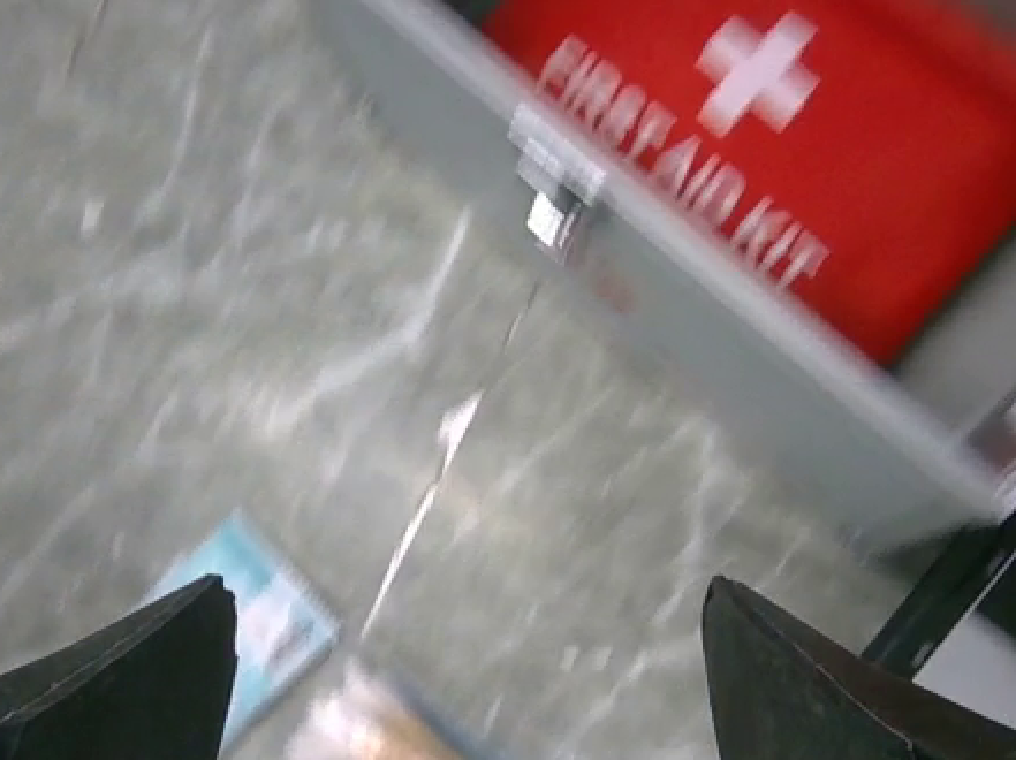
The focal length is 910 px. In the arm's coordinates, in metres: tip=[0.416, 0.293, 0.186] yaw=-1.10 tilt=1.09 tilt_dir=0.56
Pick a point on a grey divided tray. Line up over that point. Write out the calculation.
Grey divided tray: at (913, 452)
Spot straight below the gripper: (568, 639)
Error right in the picture ≈ 0.085 m
Error up in the picture ≈ 0.034 m
Picture right, in the arm's axes = (cos(yaw), sin(yaw)) = (cos(-1.10), sin(-1.10)) = (0.454, -0.891)
Picture up, in the arm's axes = (-sin(yaw), cos(yaw)) = (0.891, 0.454)
Move = error right × picture right + error up × picture up = 0.085 × (0.454, -0.891) + 0.034 × (0.891, 0.454) = (0.069, -0.060) m
Target = tip + move = (0.416, 0.293) + (0.069, -0.060) = (0.485, 0.233) m
Length of the move = √(0.069² + (-0.060)²) = 0.091 m
Lined up before moving (within 0.02 m)? 0.091 ≥ 0.02, so no
